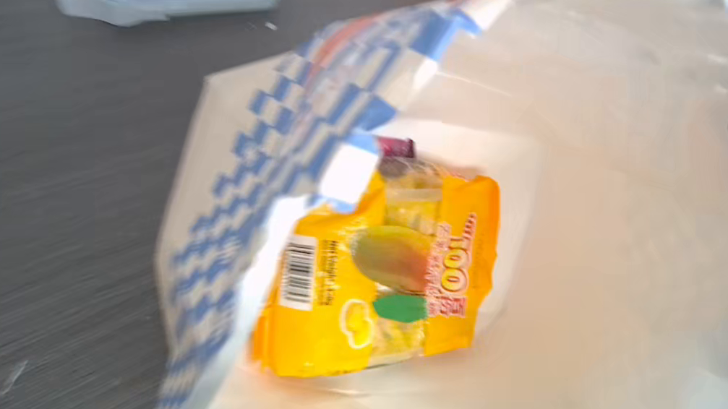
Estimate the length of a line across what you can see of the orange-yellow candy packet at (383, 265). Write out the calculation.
Real size ~ 13.3 cm
Opposite edges: (358, 370), (409, 160)
Size in pixels = sqrt((409 - 358)**2 + (370 - 160)**2) = 216 px
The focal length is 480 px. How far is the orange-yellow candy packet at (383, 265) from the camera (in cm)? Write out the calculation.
Depth = focal length * real size / size in pixels = 480 * 13.3 / 216 = 29.6 cm
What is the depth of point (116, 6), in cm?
42.8
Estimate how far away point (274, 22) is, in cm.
51.9
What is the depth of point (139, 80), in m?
0.438
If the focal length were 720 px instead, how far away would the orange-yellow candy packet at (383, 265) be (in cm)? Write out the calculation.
Depth = focal length * real size / size in pixels = 720 * 13.3 / 216 = 44.3 cm
